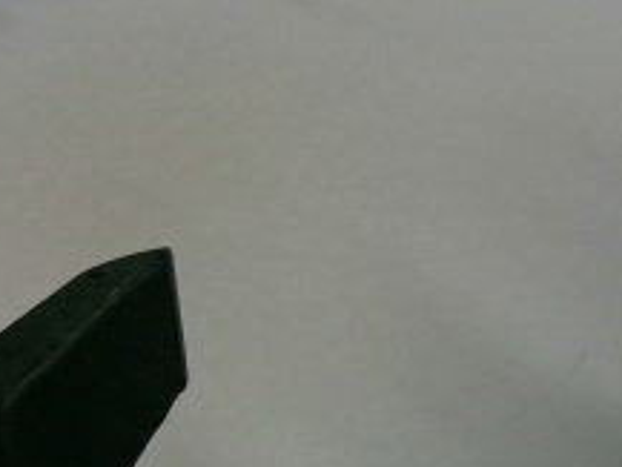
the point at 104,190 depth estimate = 239 mm
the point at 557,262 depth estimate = 157 mm
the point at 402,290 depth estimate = 168 mm
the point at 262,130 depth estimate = 233 mm
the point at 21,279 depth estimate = 222 mm
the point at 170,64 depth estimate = 283 mm
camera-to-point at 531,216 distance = 169 mm
